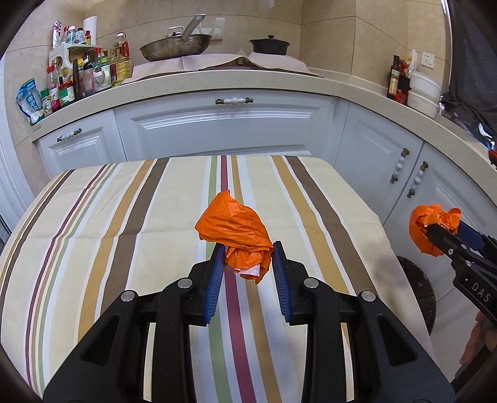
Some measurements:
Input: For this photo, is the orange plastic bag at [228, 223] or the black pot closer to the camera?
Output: The orange plastic bag.
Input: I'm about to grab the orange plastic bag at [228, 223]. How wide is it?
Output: 3.1 cm.
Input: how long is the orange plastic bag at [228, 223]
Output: 5.2 cm.
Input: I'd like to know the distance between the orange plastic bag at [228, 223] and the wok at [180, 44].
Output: 72.9 cm.
